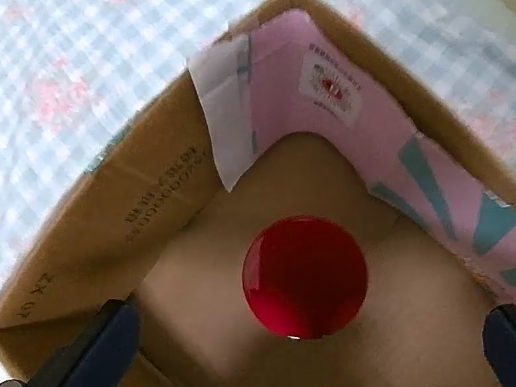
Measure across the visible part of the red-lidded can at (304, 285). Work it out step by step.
Actual size ≈ 4.9 cm
Opposite edges: (304, 216), (304, 339)
Size in pixels = 339 - 216 = 123 px
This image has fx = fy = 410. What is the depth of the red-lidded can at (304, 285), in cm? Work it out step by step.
Distance = focal length * actual size / size in pixels = 410 * 4.9 / 123 = 16.3 cm
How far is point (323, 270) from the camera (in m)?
0.158
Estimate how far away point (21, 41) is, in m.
0.232
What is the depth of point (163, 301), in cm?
20.7
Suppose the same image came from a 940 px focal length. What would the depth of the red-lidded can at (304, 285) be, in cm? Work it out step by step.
Distance = focal length * actual size / size in pixels = 940 * 4.9 / 123 = 37.4 cm
